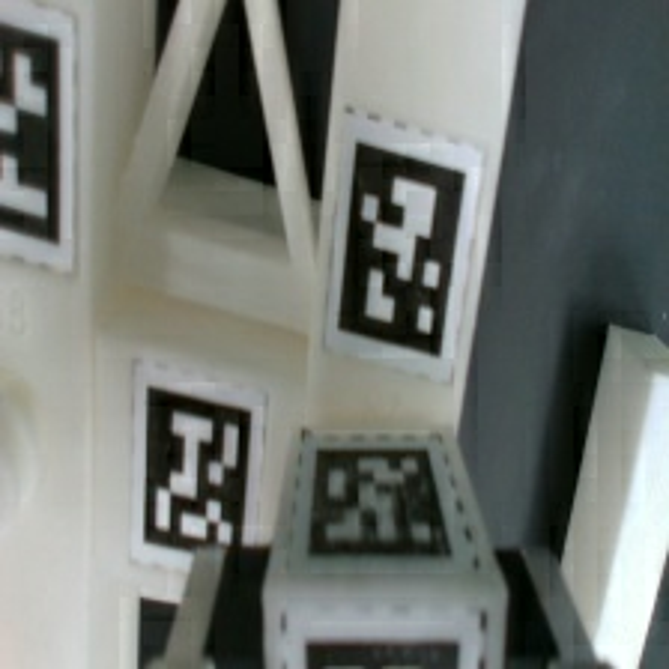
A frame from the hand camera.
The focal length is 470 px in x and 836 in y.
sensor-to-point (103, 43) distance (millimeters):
86
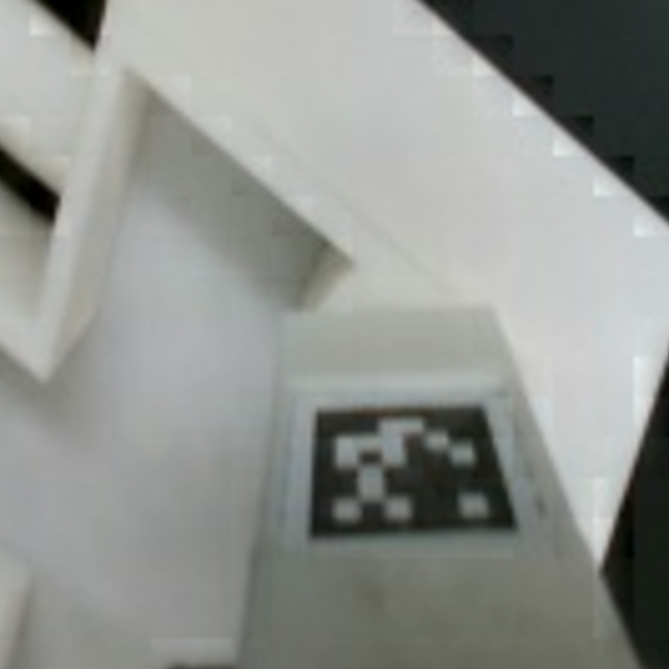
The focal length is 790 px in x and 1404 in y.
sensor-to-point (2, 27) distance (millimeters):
132
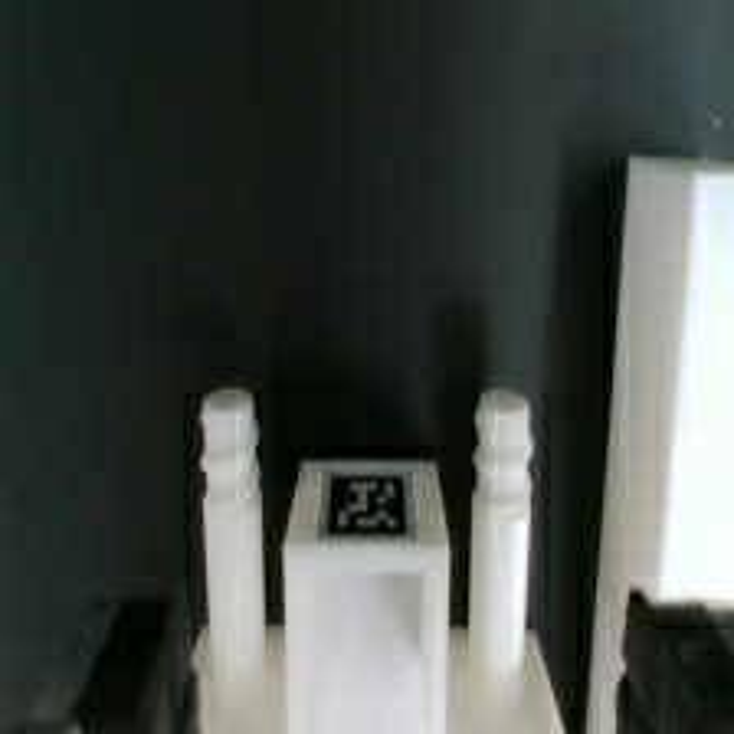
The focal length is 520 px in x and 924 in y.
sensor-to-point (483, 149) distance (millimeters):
137
